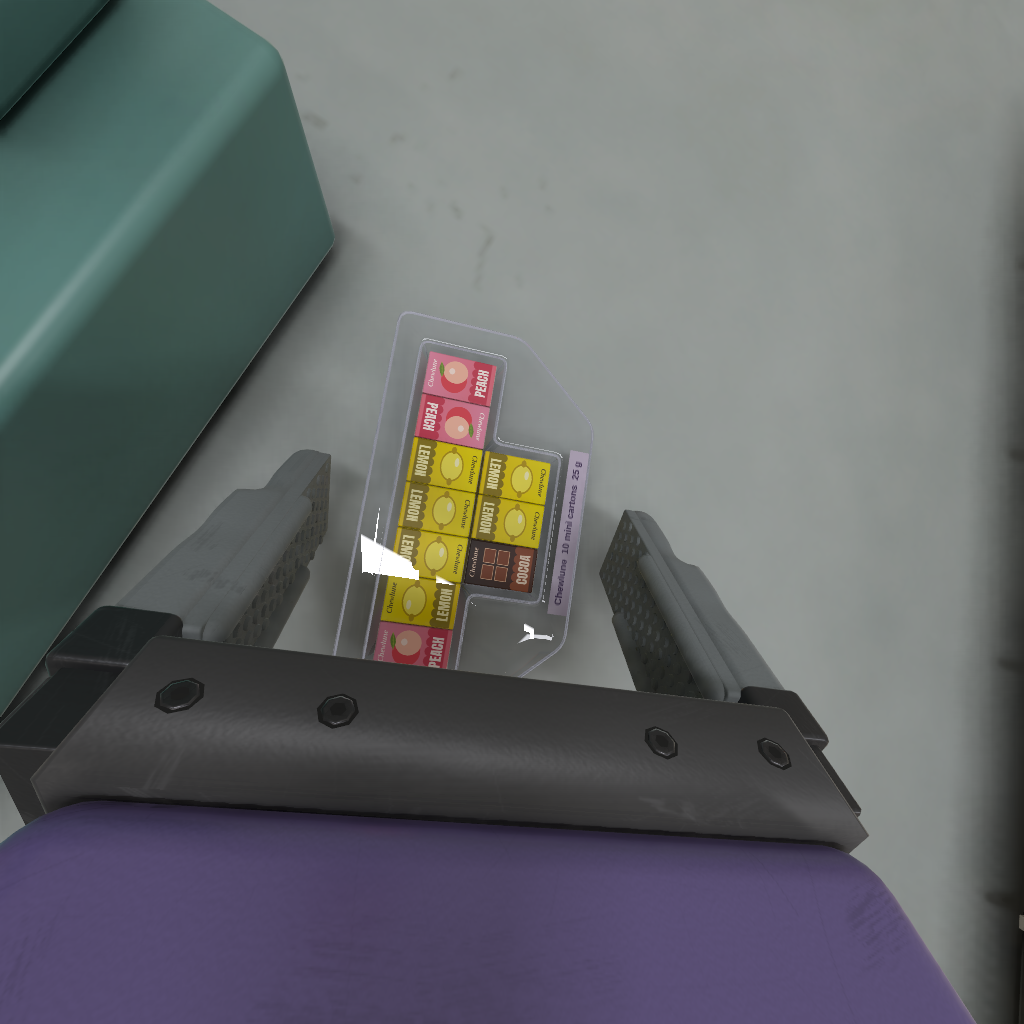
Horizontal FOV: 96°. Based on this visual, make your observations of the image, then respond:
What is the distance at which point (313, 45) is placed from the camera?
184 millimetres

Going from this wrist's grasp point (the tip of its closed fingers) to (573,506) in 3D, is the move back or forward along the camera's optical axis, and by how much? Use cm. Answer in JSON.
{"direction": "forward", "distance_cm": 2.0}

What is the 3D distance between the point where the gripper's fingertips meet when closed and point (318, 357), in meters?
0.089

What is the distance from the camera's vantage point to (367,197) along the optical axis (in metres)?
0.182

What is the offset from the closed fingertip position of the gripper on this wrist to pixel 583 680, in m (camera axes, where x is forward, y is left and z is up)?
(0.028, -0.040, -0.064)

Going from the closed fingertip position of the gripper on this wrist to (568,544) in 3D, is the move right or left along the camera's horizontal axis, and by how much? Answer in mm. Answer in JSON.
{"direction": "right", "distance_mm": 33}

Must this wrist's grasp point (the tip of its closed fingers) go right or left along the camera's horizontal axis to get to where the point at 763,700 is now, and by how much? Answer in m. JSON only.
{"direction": "right", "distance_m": 0.059}

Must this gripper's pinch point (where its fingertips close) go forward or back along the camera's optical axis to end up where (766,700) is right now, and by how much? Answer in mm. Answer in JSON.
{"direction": "back", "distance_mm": 66}

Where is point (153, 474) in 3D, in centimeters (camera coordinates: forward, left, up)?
(14.4, 11.3, 1.2)

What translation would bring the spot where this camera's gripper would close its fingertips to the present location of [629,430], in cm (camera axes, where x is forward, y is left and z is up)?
(4.1, -6.1, 3.7)

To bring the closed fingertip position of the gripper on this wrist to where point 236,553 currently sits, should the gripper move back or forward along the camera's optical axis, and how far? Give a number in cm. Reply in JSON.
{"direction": "back", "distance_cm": 6.2}

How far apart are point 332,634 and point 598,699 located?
127 millimetres

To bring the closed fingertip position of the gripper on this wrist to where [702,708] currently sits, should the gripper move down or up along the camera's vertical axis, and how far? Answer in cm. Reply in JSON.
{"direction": "down", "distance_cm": 2.8}

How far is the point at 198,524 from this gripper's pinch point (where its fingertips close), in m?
0.099

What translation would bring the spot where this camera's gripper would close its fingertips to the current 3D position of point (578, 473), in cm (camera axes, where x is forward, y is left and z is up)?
(2.1, -3.7, 1.7)

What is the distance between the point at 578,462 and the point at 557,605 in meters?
0.054

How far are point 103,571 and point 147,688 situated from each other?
0.140m

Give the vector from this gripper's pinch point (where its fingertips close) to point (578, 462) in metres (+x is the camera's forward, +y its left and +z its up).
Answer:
(0.022, -0.037, 0.021)

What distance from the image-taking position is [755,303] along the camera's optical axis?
211 millimetres

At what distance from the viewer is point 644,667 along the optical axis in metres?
0.122
